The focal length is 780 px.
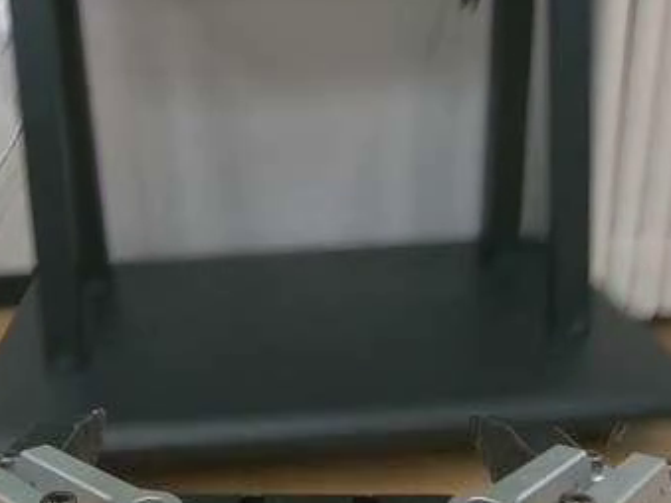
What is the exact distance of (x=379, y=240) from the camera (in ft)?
3.68

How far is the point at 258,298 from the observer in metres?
0.93

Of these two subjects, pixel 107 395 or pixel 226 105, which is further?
pixel 226 105

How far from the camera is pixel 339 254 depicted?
1054mm

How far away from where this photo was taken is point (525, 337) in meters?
0.83

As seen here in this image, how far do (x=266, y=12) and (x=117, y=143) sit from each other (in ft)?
0.87

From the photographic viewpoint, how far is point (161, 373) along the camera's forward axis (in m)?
0.76

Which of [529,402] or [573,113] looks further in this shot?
[573,113]

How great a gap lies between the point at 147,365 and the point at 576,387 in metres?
0.42

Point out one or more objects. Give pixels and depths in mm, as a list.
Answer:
- TV stand [321,343]: 824 mm

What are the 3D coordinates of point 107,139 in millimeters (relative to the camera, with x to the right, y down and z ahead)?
(-311, -153, 1029)

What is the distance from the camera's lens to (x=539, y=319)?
869 millimetres

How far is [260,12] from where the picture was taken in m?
0.99

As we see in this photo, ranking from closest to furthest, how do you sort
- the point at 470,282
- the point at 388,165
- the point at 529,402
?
the point at 529,402 → the point at 470,282 → the point at 388,165

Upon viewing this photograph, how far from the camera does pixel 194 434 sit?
2.230 feet

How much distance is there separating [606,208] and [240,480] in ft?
1.79

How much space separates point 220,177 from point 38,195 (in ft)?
1.20

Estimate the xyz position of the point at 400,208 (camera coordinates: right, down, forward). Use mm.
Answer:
(89, -60, 1112)
